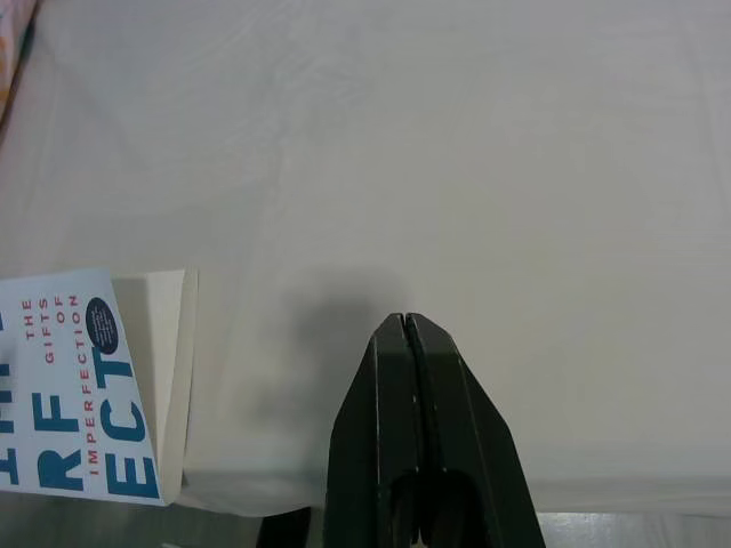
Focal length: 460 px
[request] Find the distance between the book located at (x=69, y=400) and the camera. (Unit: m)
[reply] 0.290 m, roughly.
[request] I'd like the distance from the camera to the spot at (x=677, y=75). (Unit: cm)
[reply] It's about 28.4 cm away.
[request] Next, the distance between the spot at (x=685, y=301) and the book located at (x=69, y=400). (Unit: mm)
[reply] Close to 362 mm.
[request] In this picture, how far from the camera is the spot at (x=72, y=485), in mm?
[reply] 291 mm, roughly.
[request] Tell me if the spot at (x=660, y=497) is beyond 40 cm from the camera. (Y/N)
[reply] N
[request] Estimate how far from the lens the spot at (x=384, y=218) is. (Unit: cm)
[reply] I'd estimate 29.6 cm.
